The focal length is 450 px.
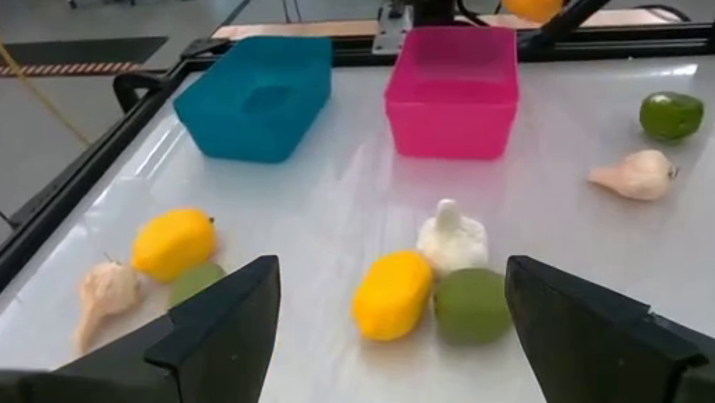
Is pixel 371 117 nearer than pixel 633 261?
No

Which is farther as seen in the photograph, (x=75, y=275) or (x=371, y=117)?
(x=371, y=117)

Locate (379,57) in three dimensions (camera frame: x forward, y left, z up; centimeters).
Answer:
(62.8, -3.1, 19.9)

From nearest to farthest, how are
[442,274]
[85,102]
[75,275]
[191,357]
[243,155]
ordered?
1. [191,357]
2. [442,274]
3. [75,275]
4. [243,155]
5. [85,102]

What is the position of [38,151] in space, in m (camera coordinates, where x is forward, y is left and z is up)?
(2.010, 1.440, 0.226)

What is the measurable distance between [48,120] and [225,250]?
234.8cm

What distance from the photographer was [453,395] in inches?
11.16

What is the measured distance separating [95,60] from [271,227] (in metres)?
2.894

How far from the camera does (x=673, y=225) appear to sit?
36.8 cm

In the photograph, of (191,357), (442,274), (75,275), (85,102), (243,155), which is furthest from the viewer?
(85,102)

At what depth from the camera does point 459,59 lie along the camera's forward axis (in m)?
0.557

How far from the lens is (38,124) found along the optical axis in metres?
2.199

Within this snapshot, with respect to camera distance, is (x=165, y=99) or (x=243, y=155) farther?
(x=165, y=99)

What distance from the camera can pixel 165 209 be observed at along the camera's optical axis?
0.447 metres

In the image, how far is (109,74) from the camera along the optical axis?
2.561 metres

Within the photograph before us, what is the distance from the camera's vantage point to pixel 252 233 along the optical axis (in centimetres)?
41.0

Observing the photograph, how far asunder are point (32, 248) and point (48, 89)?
2587mm

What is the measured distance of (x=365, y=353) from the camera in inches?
12.23

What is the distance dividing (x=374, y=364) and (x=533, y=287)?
9.05 inches

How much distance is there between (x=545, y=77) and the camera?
56.7cm

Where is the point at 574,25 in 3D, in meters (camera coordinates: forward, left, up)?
(0.573, -0.276, 0.223)

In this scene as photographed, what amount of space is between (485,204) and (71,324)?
14.17 inches

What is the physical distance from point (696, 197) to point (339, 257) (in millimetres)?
312
